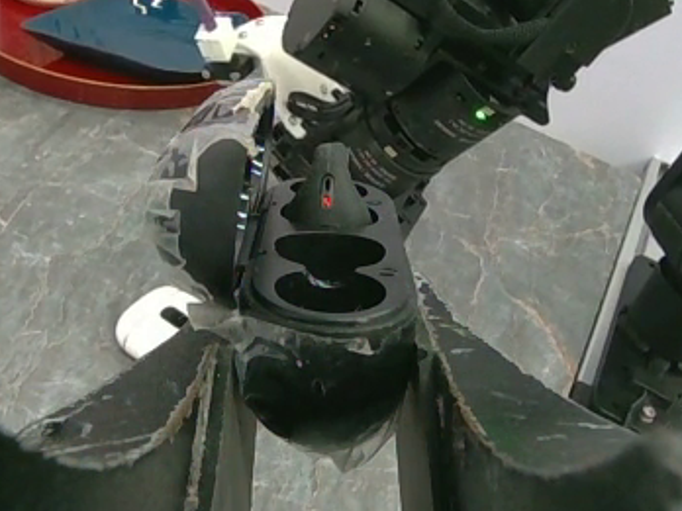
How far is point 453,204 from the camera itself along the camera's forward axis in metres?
0.652

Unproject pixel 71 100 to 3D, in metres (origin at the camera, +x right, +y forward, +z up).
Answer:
(-0.223, 0.627, 0.129)

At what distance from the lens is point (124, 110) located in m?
0.638

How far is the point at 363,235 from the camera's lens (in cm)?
12.3

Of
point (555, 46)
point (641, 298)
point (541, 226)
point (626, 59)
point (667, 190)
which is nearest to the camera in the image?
point (555, 46)

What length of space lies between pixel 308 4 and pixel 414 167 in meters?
0.104

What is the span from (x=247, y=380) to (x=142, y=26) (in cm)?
67.0

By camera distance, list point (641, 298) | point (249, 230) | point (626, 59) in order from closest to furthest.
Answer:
point (249, 230) → point (641, 298) → point (626, 59)

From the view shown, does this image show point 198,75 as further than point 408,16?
Yes

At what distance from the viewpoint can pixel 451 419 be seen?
8.5 cm

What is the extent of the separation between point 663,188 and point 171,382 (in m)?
0.483

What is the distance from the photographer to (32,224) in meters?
0.509

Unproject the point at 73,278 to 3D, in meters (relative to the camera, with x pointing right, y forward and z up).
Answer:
(-0.167, 0.482, -0.014)

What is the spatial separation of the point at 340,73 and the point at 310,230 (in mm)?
246

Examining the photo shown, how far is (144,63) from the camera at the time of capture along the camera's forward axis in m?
0.649

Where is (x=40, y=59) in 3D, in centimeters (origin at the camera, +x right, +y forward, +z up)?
(-26.1, 65.1, 17.0)

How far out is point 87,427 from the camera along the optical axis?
0.075m

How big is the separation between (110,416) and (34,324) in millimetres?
403

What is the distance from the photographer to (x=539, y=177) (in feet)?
2.376

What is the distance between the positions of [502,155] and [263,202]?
0.645m

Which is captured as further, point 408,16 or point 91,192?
point 91,192

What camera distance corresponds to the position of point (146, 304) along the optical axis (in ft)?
1.477

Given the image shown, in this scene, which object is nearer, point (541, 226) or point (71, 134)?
point (71, 134)
